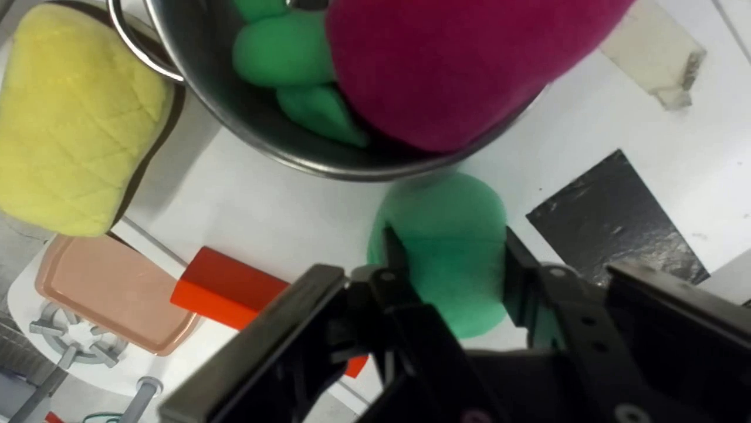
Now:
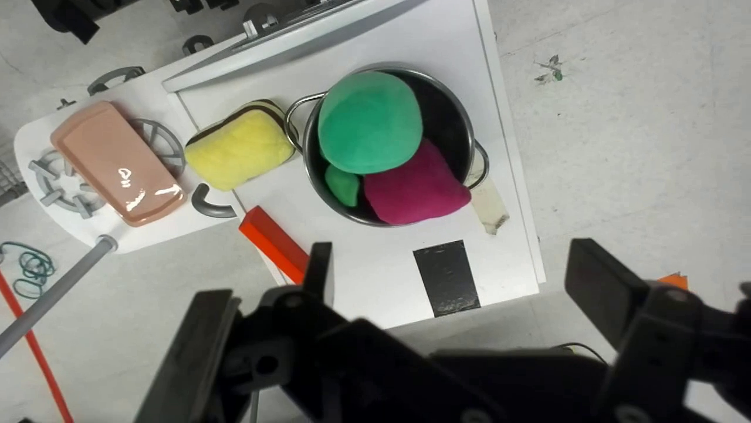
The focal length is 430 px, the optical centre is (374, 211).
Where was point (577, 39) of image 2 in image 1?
out of view
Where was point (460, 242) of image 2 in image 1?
[616, 156]
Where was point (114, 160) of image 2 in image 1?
[113, 285]
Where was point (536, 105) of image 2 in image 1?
hidden
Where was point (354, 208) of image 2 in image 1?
[357, 149]
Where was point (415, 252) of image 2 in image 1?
[533, 217]
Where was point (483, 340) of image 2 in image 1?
hidden
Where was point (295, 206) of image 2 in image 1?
[268, 220]
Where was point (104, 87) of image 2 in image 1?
hidden
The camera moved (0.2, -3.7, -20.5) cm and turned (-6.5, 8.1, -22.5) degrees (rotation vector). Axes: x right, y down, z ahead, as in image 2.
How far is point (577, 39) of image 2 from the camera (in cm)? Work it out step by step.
In image 1: out of view, so can't triangulate
Depth ≈ 104.9 cm
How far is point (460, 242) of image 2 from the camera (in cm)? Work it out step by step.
In image 1: (616, 156)
Lens distortion: small
Without the rotation = (616, 156) rotated by (6.5, -8.1, 22.5) degrees = (556, 193)
Parallax in x = 556 − 460 = 96 px
Pixels from centre = 556 − 374 = 182 px
Depth = (focal length × move right − pixels from centre × move ahead) ÷ parallax = (430 × 0.2 − 182 × (-20.5)) ÷ 96 = (86 − (-3731)) ÷ 96 = 3817 ÷ 96 = 39.8 cm
